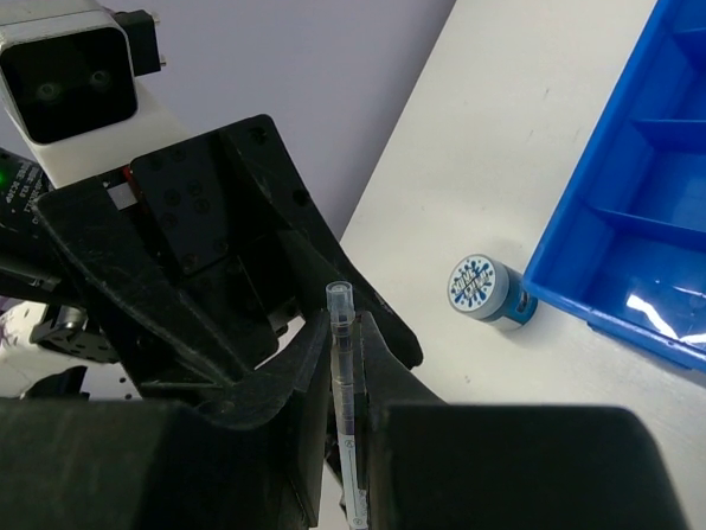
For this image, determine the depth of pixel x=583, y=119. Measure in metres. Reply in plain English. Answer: The camera is separated from pixel x=583, y=119 by 0.51 metres.
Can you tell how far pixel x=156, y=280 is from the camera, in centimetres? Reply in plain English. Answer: The camera sees pixel x=156, y=280 at a depth of 16 centimetres.
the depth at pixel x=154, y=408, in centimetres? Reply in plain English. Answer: The range from the camera to pixel x=154, y=408 is 3 centimetres.
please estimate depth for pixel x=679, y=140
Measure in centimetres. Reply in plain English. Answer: Pixel x=679, y=140 lies at roughly 39 centimetres from the camera.
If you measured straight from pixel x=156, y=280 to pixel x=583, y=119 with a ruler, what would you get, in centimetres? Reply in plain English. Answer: Measured point to point, pixel x=156, y=280 and pixel x=583, y=119 are 50 centimetres apart.
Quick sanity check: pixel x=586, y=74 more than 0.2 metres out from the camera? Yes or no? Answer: yes
